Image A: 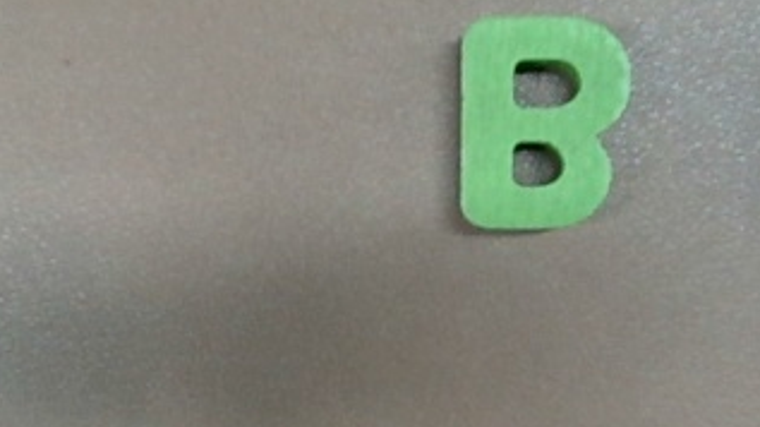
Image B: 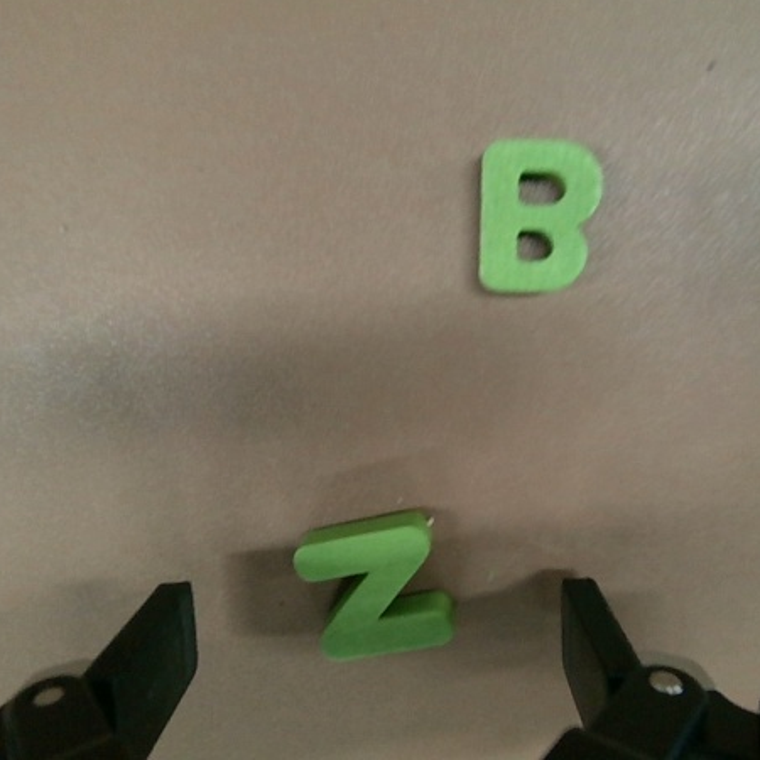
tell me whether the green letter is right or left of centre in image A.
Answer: Right
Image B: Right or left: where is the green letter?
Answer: Right
